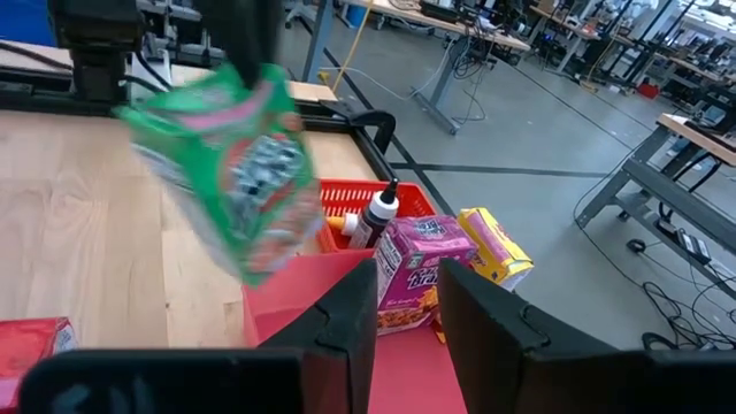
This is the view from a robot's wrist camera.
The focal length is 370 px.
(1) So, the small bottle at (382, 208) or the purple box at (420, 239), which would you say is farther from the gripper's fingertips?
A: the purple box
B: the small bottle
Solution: B
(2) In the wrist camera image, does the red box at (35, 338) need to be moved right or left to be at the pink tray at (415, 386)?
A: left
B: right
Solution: B
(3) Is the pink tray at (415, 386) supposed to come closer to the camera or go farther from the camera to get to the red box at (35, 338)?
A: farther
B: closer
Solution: B
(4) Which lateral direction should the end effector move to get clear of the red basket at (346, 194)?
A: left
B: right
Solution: B
